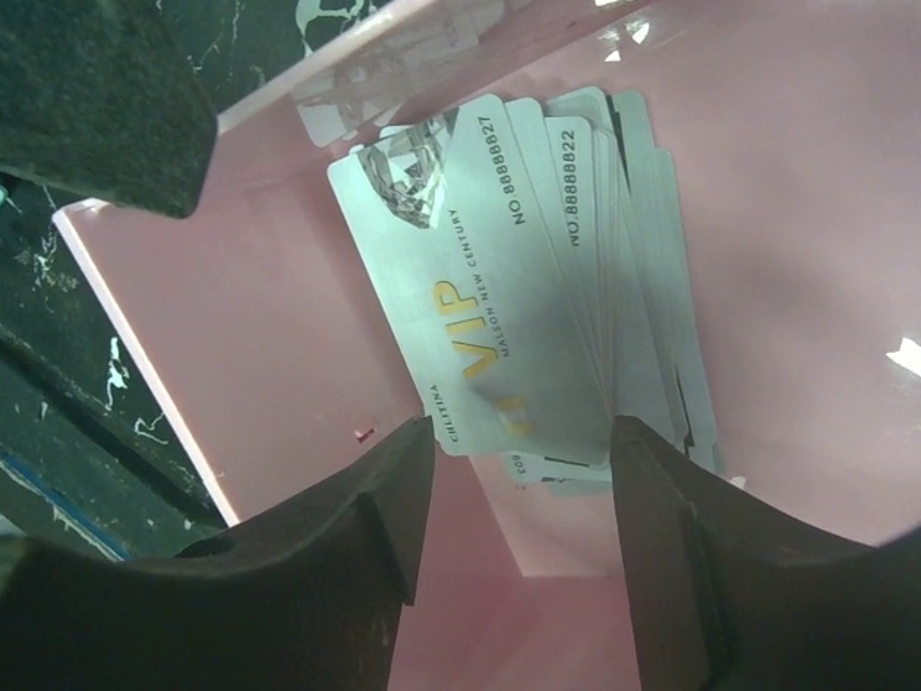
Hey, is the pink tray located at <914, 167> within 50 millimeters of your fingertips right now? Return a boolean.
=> false
